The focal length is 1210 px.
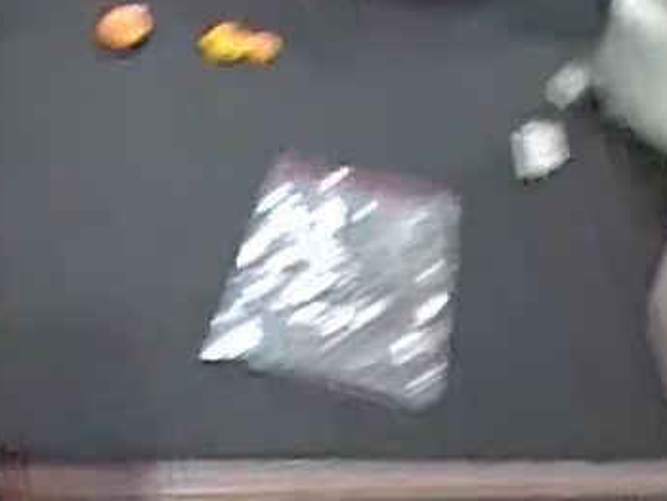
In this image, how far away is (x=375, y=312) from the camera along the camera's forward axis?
40.9cm

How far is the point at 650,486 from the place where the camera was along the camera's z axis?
0.380 meters

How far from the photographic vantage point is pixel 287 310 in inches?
16.17

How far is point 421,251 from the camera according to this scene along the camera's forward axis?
0.438 meters

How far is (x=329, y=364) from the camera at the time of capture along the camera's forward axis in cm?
39.3

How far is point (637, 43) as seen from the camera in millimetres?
473

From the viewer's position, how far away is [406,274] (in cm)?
42.5

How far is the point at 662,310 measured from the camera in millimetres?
392

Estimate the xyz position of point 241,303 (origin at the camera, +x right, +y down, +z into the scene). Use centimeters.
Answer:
(-3.1, 1.8, 41.4)

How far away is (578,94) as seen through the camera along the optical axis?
52.4cm

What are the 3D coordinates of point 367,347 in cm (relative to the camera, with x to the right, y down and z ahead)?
(1.1, 3.1, 39.7)
